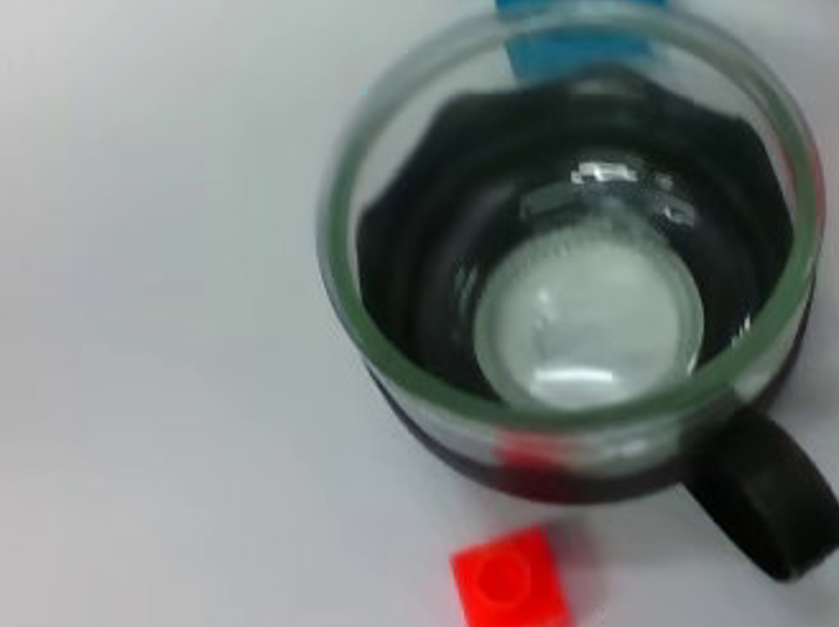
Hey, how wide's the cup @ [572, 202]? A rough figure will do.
That'd be about 7 centimeters.
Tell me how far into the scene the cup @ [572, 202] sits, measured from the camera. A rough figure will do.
That's 28 centimeters.
